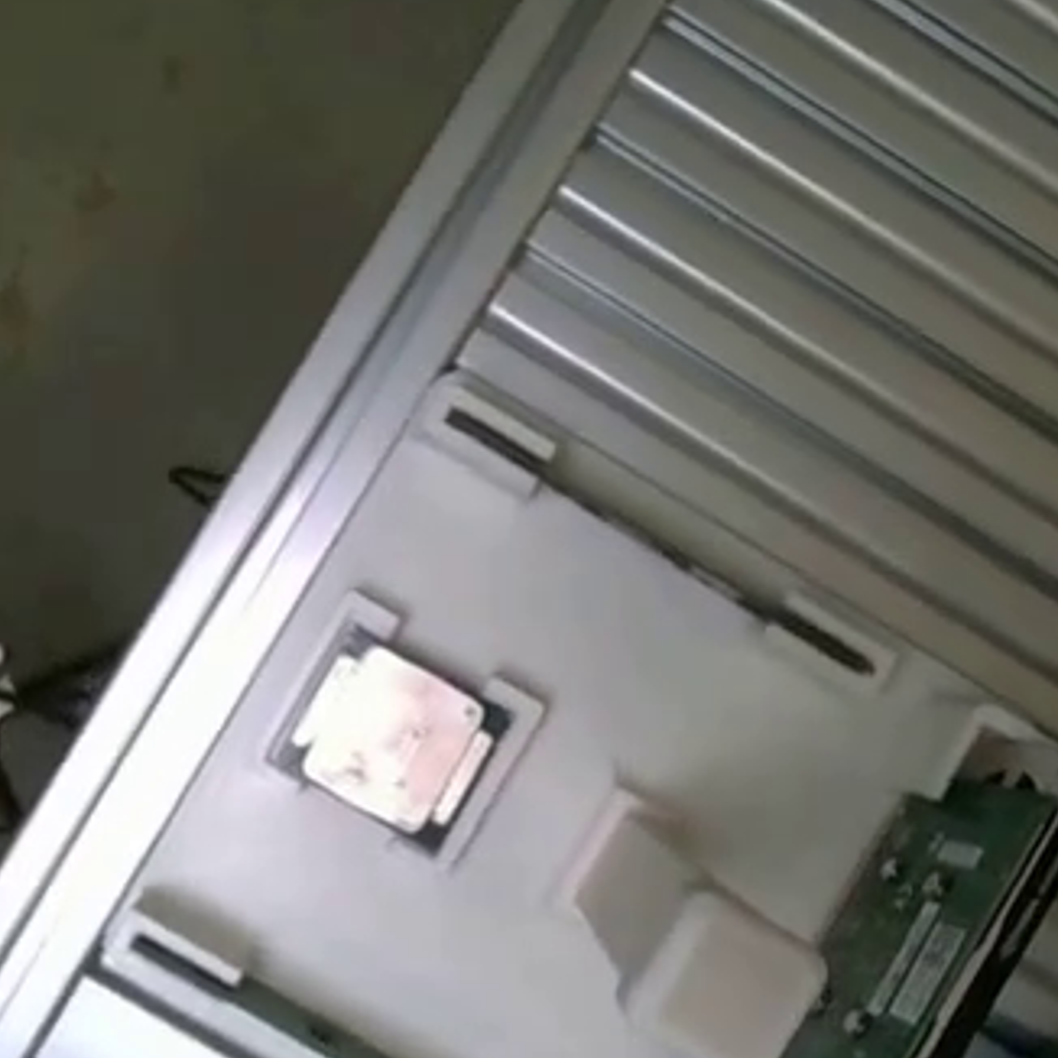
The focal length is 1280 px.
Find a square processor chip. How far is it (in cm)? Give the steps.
Location: (394, 741)
Opposite edges: (312, 693), (476, 784)
Apparent size = sqrt((476 - 312)**2 + (784 - 693)**2) = 188 px
True size ~ 5.2 cm
Distance from the camera = focal length * true size / apparent size = 1280 * 5.2 / 188 = 35.4 cm
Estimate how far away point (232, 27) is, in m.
1.215
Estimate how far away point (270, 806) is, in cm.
36.6
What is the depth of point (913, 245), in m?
0.374
